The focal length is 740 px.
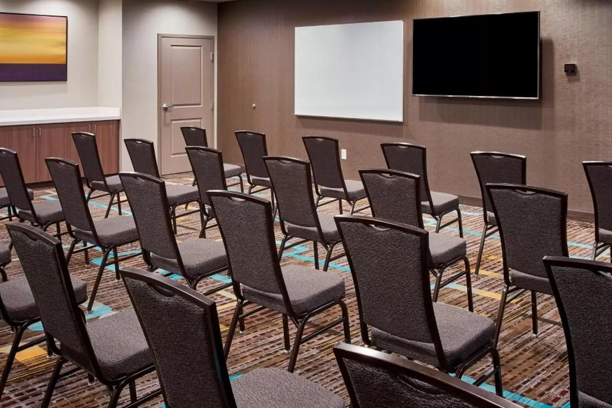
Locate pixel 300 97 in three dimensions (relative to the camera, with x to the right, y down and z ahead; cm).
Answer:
(-8, -157, 1080)

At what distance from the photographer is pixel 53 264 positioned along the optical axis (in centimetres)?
254

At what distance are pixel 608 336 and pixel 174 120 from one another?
9.98 meters

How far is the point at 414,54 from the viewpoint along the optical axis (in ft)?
30.1

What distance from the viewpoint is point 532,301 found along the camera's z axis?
4.26m

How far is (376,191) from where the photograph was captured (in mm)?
4461

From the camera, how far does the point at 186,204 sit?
6837 millimetres

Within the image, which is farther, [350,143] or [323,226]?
[350,143]

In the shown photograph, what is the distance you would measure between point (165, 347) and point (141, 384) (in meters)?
1.53

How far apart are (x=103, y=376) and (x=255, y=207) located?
104 centimetres

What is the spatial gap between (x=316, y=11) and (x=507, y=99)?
11.1 ft

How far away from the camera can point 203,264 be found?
407cm

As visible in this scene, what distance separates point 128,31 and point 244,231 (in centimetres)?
825

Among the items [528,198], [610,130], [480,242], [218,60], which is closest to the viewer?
[528,198]

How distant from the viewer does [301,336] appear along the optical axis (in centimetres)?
361

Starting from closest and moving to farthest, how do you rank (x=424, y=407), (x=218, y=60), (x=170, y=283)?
(x=424, y=407)
(x=170, y=283)
(x=218, y=60)

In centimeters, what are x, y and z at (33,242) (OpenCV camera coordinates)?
(-97, 14, 264)

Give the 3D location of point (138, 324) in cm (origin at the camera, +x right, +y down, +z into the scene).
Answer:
(-68, 49, 298)

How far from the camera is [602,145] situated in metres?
7.71

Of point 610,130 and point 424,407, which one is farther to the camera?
point 610,130

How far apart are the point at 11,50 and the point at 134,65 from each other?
5.55 ft

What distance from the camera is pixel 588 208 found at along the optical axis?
7.83 meters
